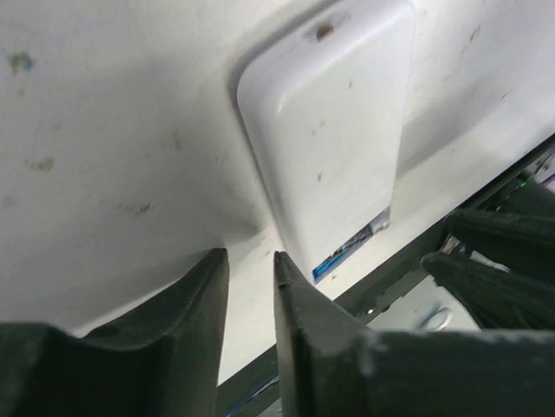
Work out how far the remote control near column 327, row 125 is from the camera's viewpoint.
I'd estimate 4.3 inches.
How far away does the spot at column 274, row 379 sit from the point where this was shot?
It's roughly 12.1 inches from the lens.
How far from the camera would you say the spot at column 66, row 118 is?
I'd estimate 3.2 inches.
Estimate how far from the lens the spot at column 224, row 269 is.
The depth is 5.5 inches.
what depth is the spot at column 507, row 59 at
It's 8.3 inches away.
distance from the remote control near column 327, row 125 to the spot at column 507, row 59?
Around 6.2 inches.
